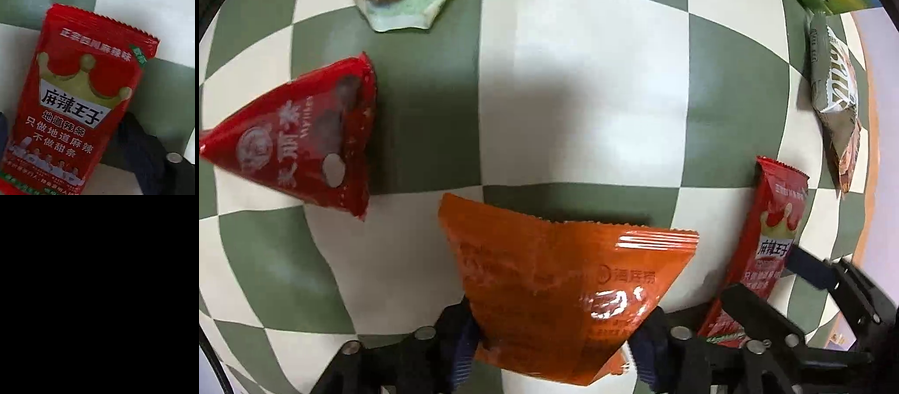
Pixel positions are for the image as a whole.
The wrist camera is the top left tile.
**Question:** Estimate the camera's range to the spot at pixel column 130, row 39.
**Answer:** 3.2 inches

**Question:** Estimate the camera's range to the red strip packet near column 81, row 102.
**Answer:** 3.6 inches

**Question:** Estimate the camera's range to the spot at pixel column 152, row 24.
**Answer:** 3.8 inches

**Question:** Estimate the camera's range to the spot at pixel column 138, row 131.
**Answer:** 3.8 inches

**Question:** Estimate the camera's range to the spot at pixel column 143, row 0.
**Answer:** 3.7 inches

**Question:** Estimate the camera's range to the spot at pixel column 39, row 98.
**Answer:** 3.7 inches

